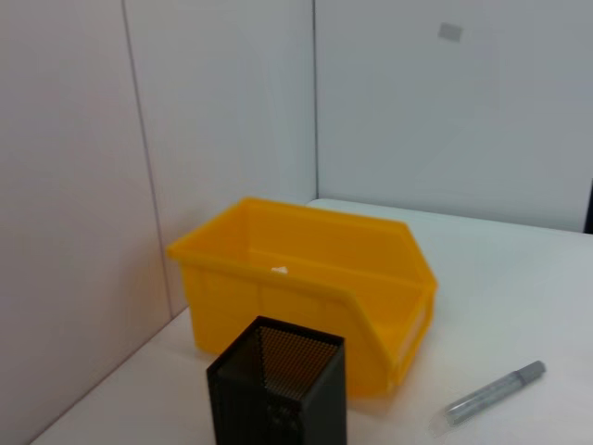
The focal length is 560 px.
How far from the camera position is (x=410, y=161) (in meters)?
0.85

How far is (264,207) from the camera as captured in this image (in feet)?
1.97

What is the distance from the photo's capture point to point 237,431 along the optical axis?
376mm

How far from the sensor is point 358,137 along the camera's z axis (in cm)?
87.1

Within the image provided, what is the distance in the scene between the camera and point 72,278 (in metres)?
0.48

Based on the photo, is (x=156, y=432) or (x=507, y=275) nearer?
(x=156, y=432)

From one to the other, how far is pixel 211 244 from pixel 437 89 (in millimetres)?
427

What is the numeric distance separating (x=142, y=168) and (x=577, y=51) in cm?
55.9

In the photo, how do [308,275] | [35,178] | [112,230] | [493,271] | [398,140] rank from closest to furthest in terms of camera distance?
[35,178]
[112,230]
[308,275]
[493,271]
[398,140]

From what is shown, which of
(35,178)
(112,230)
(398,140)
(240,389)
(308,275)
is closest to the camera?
(240,389)

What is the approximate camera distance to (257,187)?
0.75 meters

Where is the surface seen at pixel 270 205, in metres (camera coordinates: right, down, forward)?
(-0.022, -0.021, 0.599)

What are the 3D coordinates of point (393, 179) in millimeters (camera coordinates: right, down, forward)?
(159, -70, 872)

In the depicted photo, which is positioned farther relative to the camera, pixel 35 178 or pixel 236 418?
pixel 35 178

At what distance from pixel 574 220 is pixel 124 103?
61.9 cm

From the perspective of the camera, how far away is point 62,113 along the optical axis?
0.45 metres

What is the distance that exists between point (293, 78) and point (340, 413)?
530 millimetres

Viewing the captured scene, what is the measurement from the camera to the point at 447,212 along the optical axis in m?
0.85

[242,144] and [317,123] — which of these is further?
[317,123]

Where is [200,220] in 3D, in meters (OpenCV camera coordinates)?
(-0.102, -0.005, 0.645)

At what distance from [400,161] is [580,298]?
1.072 ft

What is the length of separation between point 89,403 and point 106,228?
0.16 metres

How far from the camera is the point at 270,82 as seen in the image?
0.75 m
